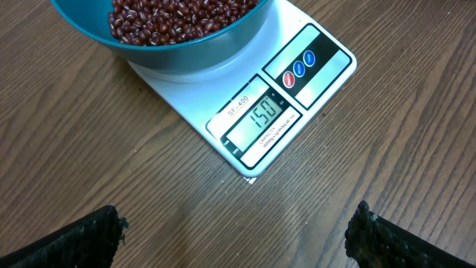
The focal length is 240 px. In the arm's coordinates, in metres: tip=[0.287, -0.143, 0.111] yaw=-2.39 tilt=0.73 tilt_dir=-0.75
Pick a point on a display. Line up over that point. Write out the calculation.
Display: pixel (262, 114)
Going straight down, the gripper lands at: (246, 209)
Gap right in the picture ≈ 0.014 m
Gap up in the picture ≈ 0.081 m
Picture right, in the arm's axes = (cos(yaw), sin(yaw)) = (cos(-2.39), sin(-2.39)) = (-0.731, -0.683)
Picture up, in the arm's axes = (-sin(yaw), cos(yaw)) = (0.683, -0.731)
Move = gap right · picture right + gap up · picture up = 0.014 · (-0.731, -0.683) + 0.081 · (0.683, -0.731) = (0.045, -0.069) m
Target = tip + move = (0.287, -0.143) + (0.045, -0.069) = (0.332, -0.212) m
Distance to move = √(0.045² + (-0.069)²) = 0.082 m
Lined up before moving (within 0.02 m)? 0.082 ≥ 0.02, so no
